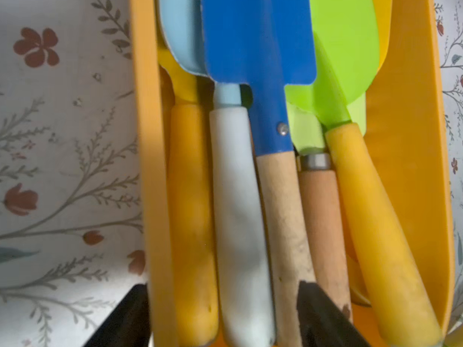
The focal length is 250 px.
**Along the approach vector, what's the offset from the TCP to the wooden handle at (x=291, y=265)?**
1.5 centimeters.

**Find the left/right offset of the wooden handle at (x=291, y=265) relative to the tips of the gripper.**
3.0 centimeters right.

